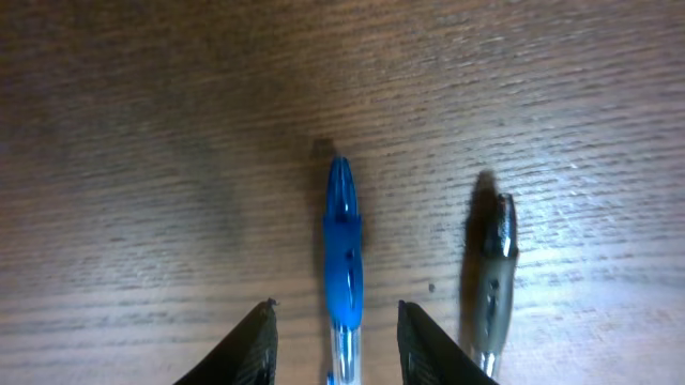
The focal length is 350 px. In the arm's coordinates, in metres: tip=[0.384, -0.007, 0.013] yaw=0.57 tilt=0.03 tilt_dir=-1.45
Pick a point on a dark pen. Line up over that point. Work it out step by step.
Dark pen: pixel (490, 279)
Going straight down, the gripper lands at: (339, 291)
Offset right in the image ~ 0.046 m
Offset up in the image ~ 0.003 m
Image right, in the arm's axes = (cos(yaw), sin(yaw)) = (cos(0.57), sin(0.57)) = (0.842, 0.540)
Image up, in the arm's axes = (-sin(yaw), cos(yaw)) = (-0.540, 0.842)
Move = offset right * image right + offset up * image up = 0.046 * (0.842, 0.540) + 0.003 * (-0.540, 0.842) = (0.037, 0.027) m
Target = tip + move = (0.384, -0.007) + (0.037, 0.027) = (0.421, 0.020) m
Distance to move = sqrt(0.037**2 + 0.027**2) = 0.046 m
Lined up to begin with (within 0.02 m)? 0.046 >= 0.02, so no
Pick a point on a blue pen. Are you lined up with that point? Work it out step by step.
Blue pen: pixel (343, 257)
Going straight down, the gripper lands at: (339, 291)
Offset right in the image ~ 0.001 m
Offset up in the image ~ 0.012 m
Image right, in the arm's axes = (cos(yaw), sin(yaw)) = (cos(0.57), sin(0.57)) = (0.842, 0.540)
Image up, in the arm's axes = (-sin(yaw), cos(yaw)) = (-0.540, 0.842)
Move = offset right * image right + offset up * image up = 0.001 * (0.842, 0.540) + 0.012 * (-0.540, 0.842) = (-0.006, 0.011) m
Target = tip + move = (0.384, -0.007) + (-0.006, 0.011) = (0.378, 0.004) m
Distance to move = sqrt((-0.006)**2 + 0.011**2) = 0.013 m
Lined up (within 0.02 m)? 0.013 < 0.02, so yes
